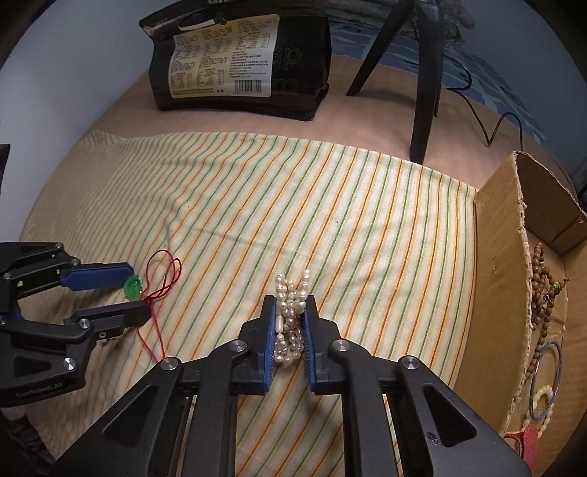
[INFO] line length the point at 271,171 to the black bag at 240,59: 13.8 cm
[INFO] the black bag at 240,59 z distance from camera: 16.8 cm
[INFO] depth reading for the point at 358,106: 20.7 cm
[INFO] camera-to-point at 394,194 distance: 14.7 cm
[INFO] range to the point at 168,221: 15.2 cm
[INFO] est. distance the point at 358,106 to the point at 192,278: 23.4 cm
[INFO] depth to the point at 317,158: 16.4 cm
